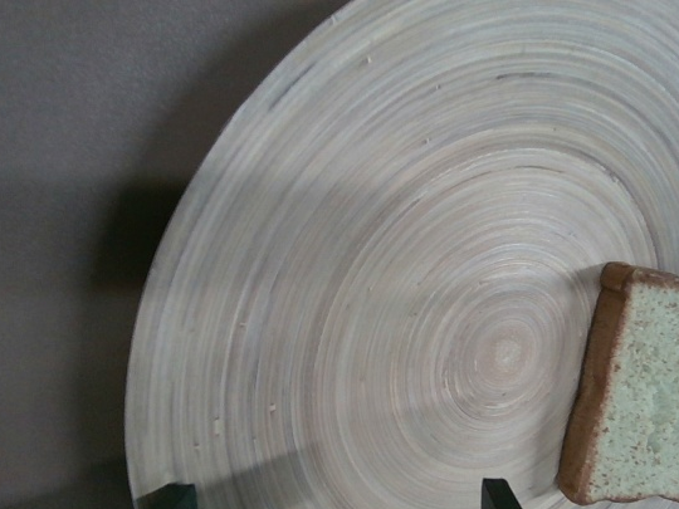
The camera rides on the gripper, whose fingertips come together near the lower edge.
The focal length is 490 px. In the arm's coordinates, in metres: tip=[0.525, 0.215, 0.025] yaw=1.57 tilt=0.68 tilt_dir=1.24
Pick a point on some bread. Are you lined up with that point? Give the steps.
Bread: at (672, 414)
Spot straight below the gripper: (319, 470)
Gap right in the picture ≈ 0.174 m
Gap up in the picture ≈ -0.017 m, after correcting for the viewing angle (in raw pixels, the point is above the landing spot)
Picture right, in the arm's axes = (cos(yaw), sin(yaw)) = (cos(1.57), sin(1.57)) = (0.001, 1.000)
Picture up, in the arm's axes = (-sin(yaw), cos(yaw)) = (-1.000, 0.001)
Move = gap right × picture right + gap up × picture up = 0.174 × (0.001, 1.000) + (-0.017) × (-1.000, 0.001) = (0.017, 0.174) m
New position = tip + move = (0.525, 0.215) + (0.017, 0.174) = (0.542, 0.389) m
Length of the move = √(0.017² + 0.174²) = 0.175 m
Lined up (within 0.02 m)? 0.175 ≥ 0.02, so no
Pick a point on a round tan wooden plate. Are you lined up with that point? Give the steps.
Round tan wooden plate: at (370, 301)
Spot straight below the gripper: (319, 470)
Gap right in the picture ≈ 0.023 m
Gap up in the picture ≈ 0.060 m
Picture right, in the arm's axes = (cos(yaw), sin(yaw)) = (cos(1.57), sin(1.57)) = (0.001, 1.000)
Picture up, in the arm's axes = (-sin(yaw), cos(yaw)) = (-1.000, 0.001)
Move = gap right × picture right + gap up × picture up = 0.023 × (0.001, 1.000) + 0.060 × (-1.000, 0.001) = (-0.060, 0.023) m
New position = tip + move = (0.525, 0.215) + (-0.060, 0.023) = (0.465, 0.238) m
Length of the move = √((-0.060)² + 0.023²) = 0.064 m
Lined up (within 0.02 m)? 0.064 ≥ 0.02, so no
